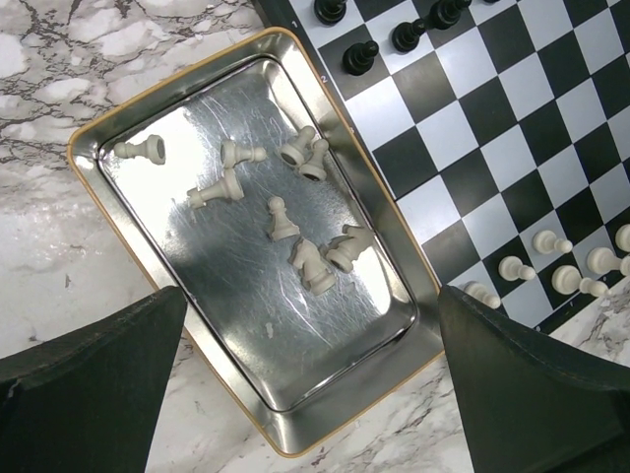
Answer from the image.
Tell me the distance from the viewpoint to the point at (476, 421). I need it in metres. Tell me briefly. 0.109 metres.
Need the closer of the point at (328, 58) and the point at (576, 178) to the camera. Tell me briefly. The point at (328, 58).
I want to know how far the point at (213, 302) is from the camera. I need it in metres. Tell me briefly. It's 0.247 metres away.
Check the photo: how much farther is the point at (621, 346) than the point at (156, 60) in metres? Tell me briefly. 0.095 metres.
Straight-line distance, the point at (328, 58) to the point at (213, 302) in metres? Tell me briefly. It comes to 0.150 metres.
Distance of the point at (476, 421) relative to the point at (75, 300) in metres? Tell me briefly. Around 0.213 metres.
